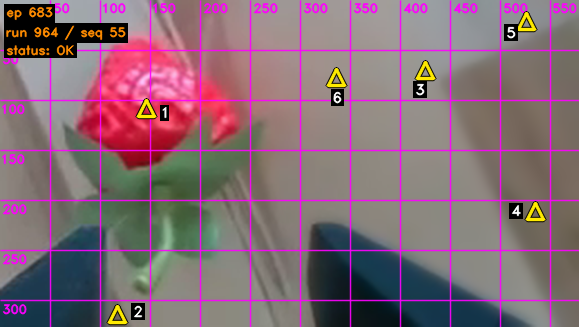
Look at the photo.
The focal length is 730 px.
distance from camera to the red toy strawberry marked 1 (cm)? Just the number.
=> 13.0
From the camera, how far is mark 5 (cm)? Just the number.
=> 12.8
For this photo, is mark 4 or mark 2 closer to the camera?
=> mark 4
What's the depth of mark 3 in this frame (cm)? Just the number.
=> 13.5
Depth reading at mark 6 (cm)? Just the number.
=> 14.1
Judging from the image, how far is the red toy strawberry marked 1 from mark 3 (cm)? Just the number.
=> 5.0
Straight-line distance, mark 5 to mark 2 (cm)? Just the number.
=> 10.7
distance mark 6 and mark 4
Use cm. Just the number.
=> 4.1
